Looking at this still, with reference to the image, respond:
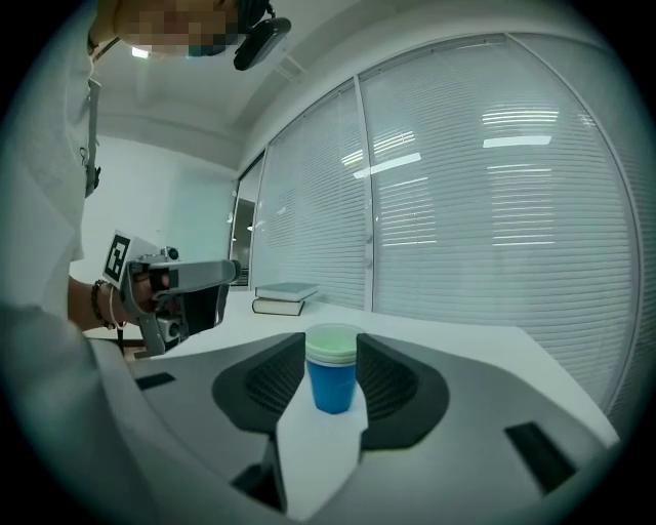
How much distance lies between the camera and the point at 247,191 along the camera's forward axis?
2.06 m

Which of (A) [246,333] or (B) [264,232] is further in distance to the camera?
(B) [264,232]

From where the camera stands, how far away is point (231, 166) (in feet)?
6.24

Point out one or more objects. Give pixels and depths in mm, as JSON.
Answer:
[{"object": "cup", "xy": [333, 386], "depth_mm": 117}]

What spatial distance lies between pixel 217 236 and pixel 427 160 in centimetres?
224.7

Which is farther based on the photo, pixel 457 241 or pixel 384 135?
pixel 384 135

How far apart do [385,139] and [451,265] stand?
60.1cm

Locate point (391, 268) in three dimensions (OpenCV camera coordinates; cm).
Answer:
(23.6, 4.0, 54.2)

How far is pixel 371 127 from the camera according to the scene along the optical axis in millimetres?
634

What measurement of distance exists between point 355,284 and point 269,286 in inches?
13.56

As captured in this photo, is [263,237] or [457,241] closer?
[457,241]

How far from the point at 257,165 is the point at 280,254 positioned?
139.7 cm

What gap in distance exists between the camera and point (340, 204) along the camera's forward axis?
28.41 inches

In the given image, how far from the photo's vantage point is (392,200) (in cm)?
55.9

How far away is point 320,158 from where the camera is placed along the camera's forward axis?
85.5cm

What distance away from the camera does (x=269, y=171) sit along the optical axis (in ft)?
4.20

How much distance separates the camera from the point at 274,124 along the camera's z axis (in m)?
1.37

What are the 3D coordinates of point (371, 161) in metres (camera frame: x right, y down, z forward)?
(0.204, -0.436, 0.627)
